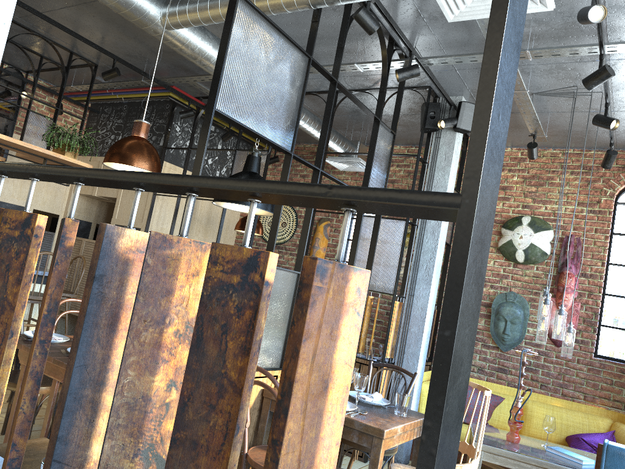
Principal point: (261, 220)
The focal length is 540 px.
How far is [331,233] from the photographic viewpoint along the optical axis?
7117 mm

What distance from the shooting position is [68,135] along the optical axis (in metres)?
5.66

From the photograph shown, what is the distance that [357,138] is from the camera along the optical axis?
22.7ft

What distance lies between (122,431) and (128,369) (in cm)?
5

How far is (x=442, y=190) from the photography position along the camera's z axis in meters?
4.86

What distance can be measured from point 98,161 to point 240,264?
23.9 feet

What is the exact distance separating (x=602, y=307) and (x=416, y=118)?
2644mm

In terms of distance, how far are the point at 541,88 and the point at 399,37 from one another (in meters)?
1.56

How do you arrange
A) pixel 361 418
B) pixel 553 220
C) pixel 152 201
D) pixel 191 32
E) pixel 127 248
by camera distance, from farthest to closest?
1. pixel 152 201
2. pixel 553 220
3. pixel 191 32
4. pixel 361 418
5. pixel 127 248

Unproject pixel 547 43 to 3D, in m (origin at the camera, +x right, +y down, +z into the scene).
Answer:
(1.98, -1.23, 3.74)

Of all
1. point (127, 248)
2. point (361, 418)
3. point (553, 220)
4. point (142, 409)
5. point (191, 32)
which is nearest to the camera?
point (142, 409)

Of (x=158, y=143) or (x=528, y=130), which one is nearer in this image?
(x=528, y=130)

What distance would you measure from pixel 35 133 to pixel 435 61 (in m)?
4.42

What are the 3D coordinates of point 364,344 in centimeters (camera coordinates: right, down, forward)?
(91, 109, 474)

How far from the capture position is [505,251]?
19.0 ft

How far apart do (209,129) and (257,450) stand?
170 centimetres

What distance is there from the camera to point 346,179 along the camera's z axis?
7149 millimetres

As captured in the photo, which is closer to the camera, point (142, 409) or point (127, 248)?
point (142, 409)

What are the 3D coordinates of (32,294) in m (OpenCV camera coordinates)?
(-2.16, 0.69, 5.08)

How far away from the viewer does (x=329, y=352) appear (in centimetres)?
39

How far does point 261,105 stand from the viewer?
287cm

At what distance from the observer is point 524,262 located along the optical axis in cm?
569
